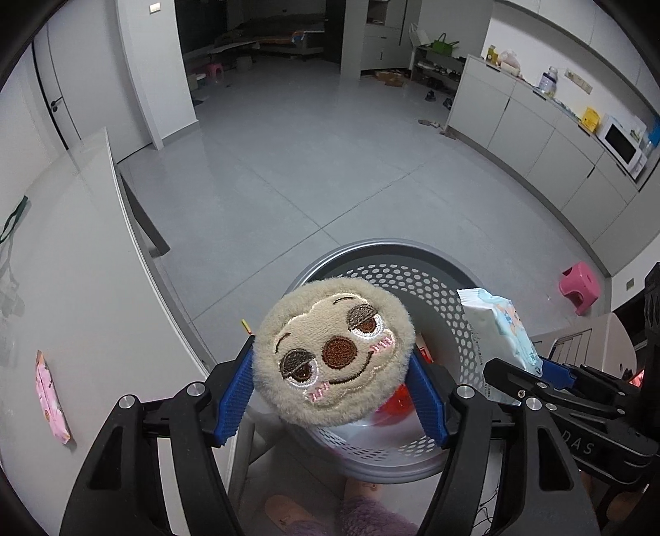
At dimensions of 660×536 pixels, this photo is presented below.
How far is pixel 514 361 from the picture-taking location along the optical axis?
4.98 inches

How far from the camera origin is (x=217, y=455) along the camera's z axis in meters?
0.153

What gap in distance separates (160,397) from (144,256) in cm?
17.0

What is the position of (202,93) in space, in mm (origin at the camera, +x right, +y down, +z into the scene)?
(-1641, -2345, 2304)

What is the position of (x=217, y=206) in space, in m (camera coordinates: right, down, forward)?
(-0.623, -0.386, 1.265)

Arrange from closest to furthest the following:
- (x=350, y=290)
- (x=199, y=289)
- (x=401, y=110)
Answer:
(x=350, y=290), (x=199, y=289), (x=401, y=110)

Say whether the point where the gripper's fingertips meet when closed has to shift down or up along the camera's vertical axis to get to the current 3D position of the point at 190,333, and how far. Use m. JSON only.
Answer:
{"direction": "down", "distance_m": 0.021}

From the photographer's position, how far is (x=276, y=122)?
1.764 metres

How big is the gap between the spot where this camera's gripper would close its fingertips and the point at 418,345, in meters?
0.272

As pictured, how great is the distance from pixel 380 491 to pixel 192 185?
1821mm

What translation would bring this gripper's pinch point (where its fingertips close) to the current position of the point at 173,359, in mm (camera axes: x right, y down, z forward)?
(-142, 41, 58)

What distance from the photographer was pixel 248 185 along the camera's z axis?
1.353 meters

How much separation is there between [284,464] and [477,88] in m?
2.579

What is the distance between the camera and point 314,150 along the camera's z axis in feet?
5.092

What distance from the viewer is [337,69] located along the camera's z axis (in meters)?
2.743

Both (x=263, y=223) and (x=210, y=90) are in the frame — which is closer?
(x=263, y=223)

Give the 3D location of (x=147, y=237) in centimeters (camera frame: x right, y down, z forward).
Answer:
(-100.7, -21.2, 111.5)

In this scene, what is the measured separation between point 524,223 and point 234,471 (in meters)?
1.958

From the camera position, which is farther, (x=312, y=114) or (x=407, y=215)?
(x=312, y=114)

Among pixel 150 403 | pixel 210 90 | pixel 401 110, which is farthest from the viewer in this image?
pixel 210 90

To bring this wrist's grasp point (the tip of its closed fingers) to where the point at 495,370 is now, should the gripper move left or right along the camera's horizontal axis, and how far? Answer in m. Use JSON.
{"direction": "right", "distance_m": 0.106}

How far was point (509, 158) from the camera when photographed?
1.529 m

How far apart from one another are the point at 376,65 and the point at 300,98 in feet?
4.710

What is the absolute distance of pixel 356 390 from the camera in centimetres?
8.9

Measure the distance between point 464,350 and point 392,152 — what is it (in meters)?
1.638

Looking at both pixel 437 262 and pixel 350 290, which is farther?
pixel 437 262

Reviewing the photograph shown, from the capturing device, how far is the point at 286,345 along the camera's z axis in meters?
0.097
